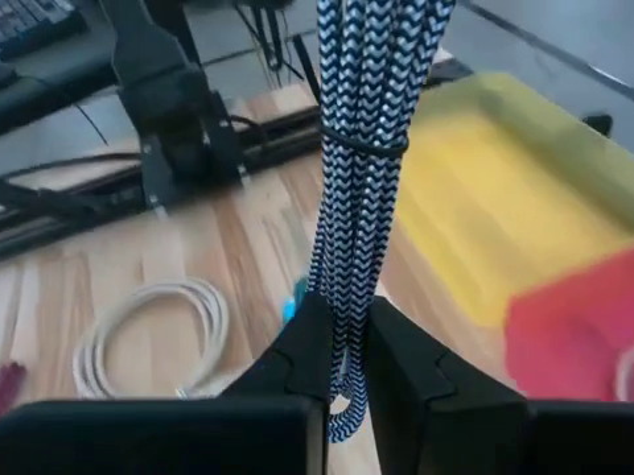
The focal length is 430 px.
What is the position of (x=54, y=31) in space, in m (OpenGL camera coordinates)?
(-0.432, 0.341, -0.703)

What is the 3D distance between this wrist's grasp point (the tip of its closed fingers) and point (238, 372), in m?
0.266

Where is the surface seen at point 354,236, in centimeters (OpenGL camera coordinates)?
(0.8, 0.0, -9.0)

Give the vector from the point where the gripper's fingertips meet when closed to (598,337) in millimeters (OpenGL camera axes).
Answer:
(209, -58, -228)

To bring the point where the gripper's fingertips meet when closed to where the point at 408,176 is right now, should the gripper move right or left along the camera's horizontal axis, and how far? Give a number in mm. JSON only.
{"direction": "right", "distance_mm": 93}

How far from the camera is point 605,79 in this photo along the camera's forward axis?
199.8 centimetres

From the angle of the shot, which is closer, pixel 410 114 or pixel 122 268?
pixel 410 114

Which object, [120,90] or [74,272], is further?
[74,272]

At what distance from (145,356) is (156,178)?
0.687ft

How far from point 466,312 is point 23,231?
19.06 inches

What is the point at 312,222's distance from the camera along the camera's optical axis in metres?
0.457

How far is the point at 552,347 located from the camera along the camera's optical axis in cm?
33.4

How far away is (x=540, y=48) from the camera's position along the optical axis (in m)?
2.247

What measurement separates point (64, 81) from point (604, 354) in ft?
2.439

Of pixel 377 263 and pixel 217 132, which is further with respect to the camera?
pixel 217 132

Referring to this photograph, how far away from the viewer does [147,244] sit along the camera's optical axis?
1.537 feet

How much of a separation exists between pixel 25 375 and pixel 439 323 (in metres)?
0.367

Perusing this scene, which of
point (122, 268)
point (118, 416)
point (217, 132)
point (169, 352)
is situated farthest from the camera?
point (217, 132)

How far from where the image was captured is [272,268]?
424 millimetres

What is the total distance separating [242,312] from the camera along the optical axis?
0.394 m

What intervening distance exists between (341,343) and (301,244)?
344mm

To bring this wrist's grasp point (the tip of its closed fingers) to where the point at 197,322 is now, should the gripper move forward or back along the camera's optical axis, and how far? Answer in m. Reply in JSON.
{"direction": "forward", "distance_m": 0.284}

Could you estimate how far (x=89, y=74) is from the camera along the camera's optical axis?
65.1 cm

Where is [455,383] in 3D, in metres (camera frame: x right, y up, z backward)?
(0.020, -0.022, -0.064)

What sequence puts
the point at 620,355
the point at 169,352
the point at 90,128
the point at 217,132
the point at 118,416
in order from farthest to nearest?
the point at 90,128 → the point at 217,132 → the point at 169,352 → the point at 620,355 → the point at 118,416

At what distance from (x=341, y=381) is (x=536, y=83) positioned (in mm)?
2343

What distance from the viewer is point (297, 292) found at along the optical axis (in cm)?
38.3
